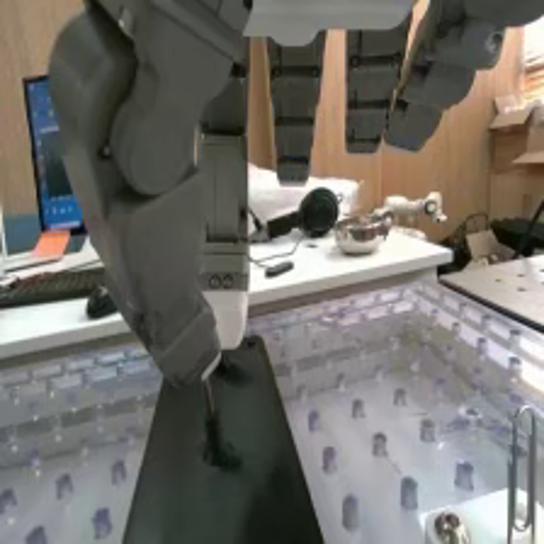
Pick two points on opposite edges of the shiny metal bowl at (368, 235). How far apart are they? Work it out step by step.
Actual span ≈ 11.3 cm
Edge pixels: (336, 235), (387, 235)
Span in pixels = 387 − 336 = 51 px
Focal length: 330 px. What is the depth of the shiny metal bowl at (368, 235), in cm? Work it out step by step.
Distance from the camera = focal length × actual span / span in pixels = 330 × 11.3 / 51 = 73.1 cm
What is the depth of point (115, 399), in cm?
21.7
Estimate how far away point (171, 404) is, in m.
0.185
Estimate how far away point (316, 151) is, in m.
2.426
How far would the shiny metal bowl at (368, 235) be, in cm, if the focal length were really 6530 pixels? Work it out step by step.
Distance from the camera = focal length × actual span / span in pixels = 6530 × 11.3 / 51 = 1446.8 cm
